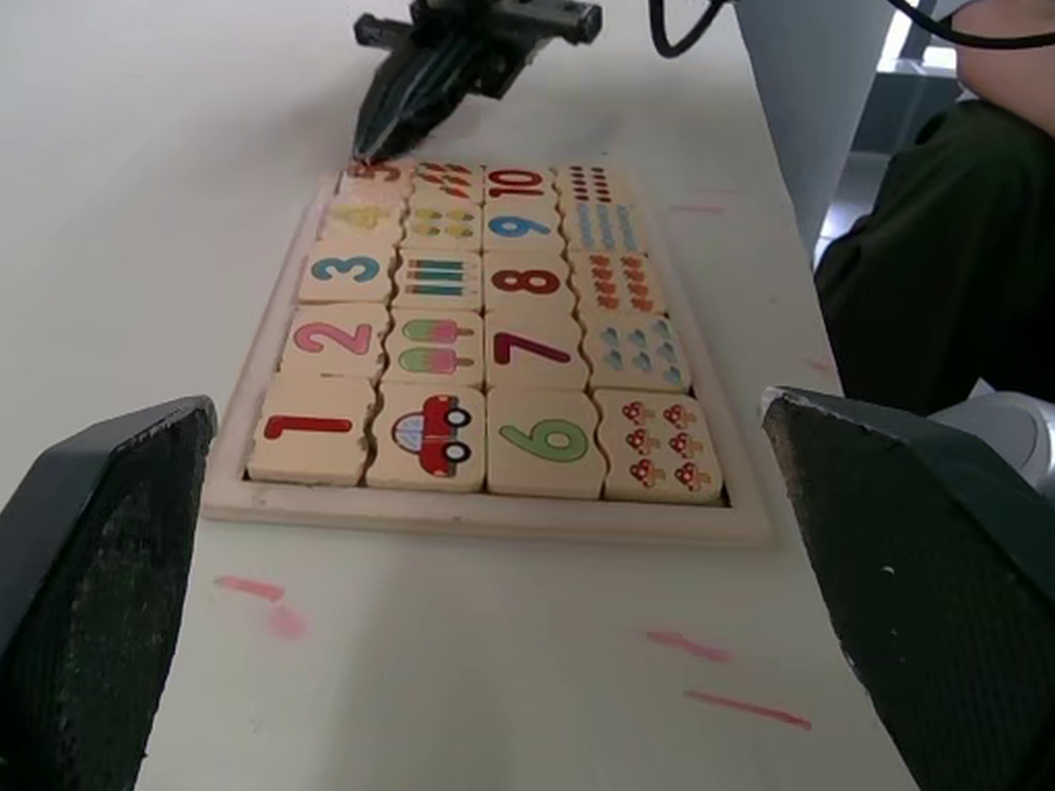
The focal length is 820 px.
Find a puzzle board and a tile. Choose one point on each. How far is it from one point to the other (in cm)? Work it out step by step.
Puzzle board: at (482, 362), depth ≈ 22.6 cm
Tile: at (426, 424), depth ≈ 20.4 cm
Offset in the image plane ≈ 2.1 cm
Depth offset = 22.6 - 20.4 = 2.2 cm
Total distance = sqrt(offset in the image plane^2 + depth offset^2) = sqrt(2.1^2 + 2.2^2) = 3.0 cm
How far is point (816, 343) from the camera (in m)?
0.247
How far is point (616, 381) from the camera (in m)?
0.220
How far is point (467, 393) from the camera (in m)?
0.214
